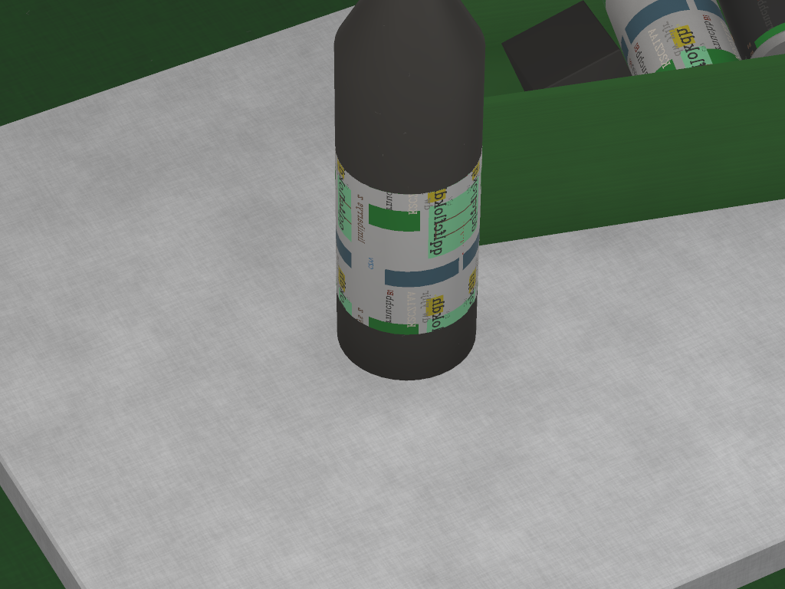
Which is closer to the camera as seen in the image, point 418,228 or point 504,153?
point 418,228

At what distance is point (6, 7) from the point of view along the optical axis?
3.217 metres

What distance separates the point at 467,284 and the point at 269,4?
1352mm

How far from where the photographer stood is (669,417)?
75.66 inches

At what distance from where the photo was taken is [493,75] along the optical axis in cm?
215.5

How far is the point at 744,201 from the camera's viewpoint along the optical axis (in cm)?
206.1

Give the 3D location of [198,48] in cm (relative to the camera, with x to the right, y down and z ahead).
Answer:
(-19.7, -24.9, 317.0)

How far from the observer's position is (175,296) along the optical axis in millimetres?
1998

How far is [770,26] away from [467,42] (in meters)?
0.304

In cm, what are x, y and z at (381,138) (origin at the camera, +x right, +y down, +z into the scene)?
(-0.6, -9.0, 181.1)

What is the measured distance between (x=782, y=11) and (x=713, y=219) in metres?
0.143

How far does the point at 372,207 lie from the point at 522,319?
6.93 inches

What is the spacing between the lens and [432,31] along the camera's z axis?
5.830ft

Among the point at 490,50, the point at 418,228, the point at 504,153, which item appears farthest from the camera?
the point at 490,50

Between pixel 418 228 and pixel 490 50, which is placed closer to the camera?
pixel 418 228

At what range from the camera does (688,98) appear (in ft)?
6.520

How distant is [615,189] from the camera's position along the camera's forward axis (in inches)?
79.80

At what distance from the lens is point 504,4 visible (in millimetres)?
2155

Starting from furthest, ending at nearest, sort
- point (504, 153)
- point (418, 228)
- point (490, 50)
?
point (490, 50) > point (504, 153) > point (418, 228)

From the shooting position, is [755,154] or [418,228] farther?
[755,154]

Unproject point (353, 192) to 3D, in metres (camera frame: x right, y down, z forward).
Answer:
(-0.023, -0.060, 1.855)

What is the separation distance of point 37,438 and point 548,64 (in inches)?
16.84

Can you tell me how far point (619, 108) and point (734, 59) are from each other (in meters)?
0.095
